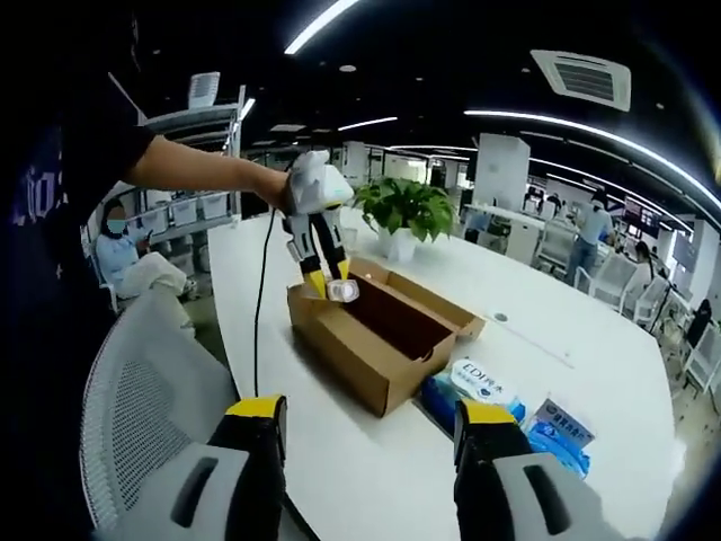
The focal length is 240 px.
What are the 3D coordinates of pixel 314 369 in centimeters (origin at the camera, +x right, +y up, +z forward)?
(-9.8, -13.9, 39.1)

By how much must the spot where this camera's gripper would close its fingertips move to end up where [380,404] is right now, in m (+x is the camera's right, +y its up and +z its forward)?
(0.001, -0.102, 0.174)

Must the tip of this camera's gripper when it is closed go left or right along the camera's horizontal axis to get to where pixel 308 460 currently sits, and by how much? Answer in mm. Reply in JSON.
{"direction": "left", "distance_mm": 92}

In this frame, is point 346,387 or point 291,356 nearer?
point 346,387

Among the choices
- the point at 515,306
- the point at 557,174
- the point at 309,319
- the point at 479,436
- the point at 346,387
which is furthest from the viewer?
the point at 557,174

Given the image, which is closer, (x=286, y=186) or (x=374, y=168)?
(x=286, y=186)

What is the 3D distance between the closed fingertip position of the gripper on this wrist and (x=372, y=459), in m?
0.206

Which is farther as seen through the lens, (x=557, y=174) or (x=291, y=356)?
(x=557, y=174)

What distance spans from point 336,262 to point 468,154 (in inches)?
244.87

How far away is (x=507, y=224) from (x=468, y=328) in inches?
167.92

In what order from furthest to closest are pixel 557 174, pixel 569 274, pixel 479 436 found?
pixel 557 174 > pixel 569 274 > pixel 479 436

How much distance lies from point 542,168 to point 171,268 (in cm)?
750.6

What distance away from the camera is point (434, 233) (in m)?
0.826

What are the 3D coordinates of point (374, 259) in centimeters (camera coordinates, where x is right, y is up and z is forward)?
(1.2, 10.8, 86.6)

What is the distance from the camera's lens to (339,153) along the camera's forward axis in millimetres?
5512

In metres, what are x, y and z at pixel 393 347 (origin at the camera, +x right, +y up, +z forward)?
(0.043, -0.112, 0.448)

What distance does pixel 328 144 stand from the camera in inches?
214.98

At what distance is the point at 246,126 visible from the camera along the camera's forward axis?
4276mm

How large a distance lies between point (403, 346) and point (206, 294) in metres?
2.116

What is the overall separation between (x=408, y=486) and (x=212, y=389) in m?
0.305

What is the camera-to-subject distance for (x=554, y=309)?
613 mm

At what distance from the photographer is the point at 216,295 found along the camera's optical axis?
1.899ft

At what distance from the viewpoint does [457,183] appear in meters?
5.343

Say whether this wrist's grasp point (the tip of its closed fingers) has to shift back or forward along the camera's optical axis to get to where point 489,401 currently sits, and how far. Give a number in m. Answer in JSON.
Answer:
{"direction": "forward", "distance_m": 0.130}

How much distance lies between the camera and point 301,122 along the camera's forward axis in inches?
184.43

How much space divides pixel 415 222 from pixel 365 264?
0.269 meters

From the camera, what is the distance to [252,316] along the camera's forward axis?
0.511 meters
